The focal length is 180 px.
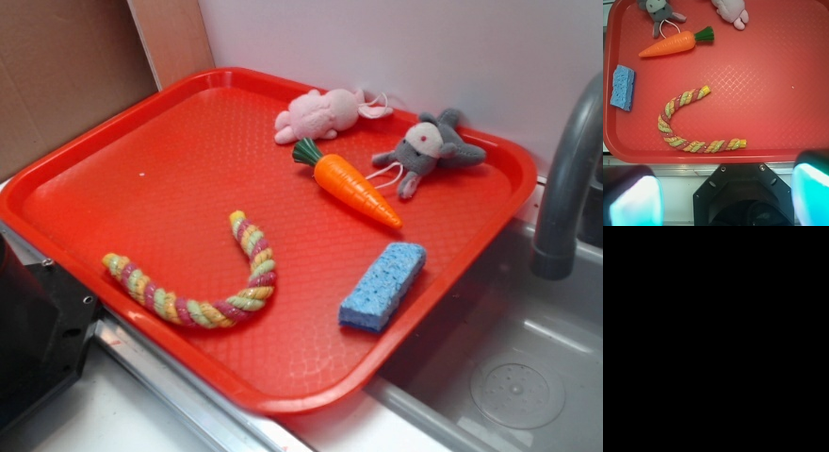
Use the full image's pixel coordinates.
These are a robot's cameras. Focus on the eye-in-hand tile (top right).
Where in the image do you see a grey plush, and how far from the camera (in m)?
(659,5), 0.291 m

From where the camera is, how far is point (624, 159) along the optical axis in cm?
28.0

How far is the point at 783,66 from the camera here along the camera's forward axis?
0.295 metres

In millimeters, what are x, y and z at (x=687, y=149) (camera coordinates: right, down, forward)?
(-44, 57, 281)

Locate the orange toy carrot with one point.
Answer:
(669,43)

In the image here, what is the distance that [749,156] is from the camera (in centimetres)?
27.4

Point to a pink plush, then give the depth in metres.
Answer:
(729, 3), 0.287 metres

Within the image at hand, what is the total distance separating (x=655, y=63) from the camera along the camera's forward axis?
12.18 inches

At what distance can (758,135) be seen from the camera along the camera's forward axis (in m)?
0.288

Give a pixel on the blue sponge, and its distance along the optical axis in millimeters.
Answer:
[622,87], 292 millimeters

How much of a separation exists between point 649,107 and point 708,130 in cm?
10.4

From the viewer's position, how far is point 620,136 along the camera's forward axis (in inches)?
11.84

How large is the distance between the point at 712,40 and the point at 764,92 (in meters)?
0.123

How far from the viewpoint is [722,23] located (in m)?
0.308

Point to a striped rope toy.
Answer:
(665, 125)

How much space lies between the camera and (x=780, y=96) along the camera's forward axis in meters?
0.291

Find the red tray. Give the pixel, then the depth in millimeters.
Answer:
[782,61], 296 millimeters

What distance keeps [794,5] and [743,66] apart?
5.84 inches

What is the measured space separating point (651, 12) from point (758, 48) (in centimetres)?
18.7

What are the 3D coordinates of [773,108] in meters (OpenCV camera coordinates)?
(0.094, -0.008, 0.290)
